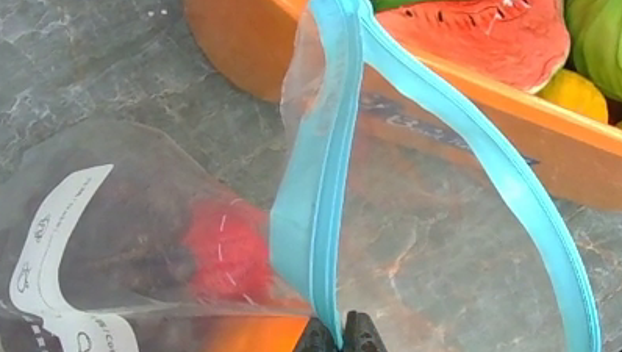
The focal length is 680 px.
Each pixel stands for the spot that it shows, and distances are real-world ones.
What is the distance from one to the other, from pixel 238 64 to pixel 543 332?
26.7 cm

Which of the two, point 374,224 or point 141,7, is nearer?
point 141,7

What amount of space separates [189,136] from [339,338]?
275 millimetres

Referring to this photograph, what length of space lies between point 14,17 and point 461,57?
230 mm

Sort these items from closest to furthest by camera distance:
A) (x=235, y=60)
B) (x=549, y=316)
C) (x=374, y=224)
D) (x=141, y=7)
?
(x=235, y=60)
(x=141, y=7)
(x=374, y=224)
(x=549, y=316)

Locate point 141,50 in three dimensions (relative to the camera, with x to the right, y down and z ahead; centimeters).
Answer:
(-9.2, -6.8, 38.3)

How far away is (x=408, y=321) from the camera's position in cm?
41.1

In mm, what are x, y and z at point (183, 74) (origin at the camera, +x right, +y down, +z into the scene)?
(-71, -56, 389)

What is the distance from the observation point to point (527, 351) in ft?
1.429

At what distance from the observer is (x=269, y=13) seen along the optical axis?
24.7 cm

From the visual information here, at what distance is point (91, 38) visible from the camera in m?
0.376

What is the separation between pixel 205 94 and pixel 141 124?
1.57 inches

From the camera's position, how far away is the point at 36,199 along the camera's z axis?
0.351 metres

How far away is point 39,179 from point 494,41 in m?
0.240

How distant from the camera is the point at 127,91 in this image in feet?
1.239

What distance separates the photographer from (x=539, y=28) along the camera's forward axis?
0.351 m

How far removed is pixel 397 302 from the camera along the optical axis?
41.0 centimetres

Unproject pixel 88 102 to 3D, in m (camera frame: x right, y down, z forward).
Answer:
(-0.118, -0.038, 0.371)

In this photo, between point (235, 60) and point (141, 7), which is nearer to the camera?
point (235, 60)

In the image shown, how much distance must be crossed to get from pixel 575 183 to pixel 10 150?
0.303 m

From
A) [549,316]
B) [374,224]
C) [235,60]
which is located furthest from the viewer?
[549,316]

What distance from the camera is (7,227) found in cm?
34.7

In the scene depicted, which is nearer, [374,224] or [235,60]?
[235,60]
